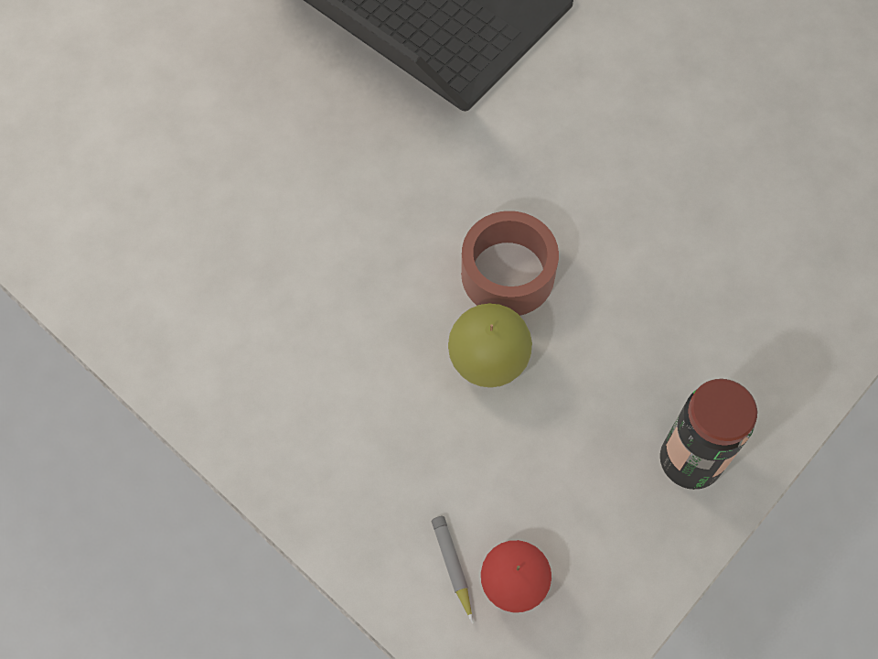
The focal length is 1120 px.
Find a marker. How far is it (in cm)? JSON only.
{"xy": [452, 562], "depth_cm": 104.7}
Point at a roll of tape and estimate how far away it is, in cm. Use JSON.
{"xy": [510, 232], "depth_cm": 118.0}
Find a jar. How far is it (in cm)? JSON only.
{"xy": [708, 433], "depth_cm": 95.5}
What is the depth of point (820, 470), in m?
1.909
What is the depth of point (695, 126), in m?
1.258
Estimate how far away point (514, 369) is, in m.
1.083
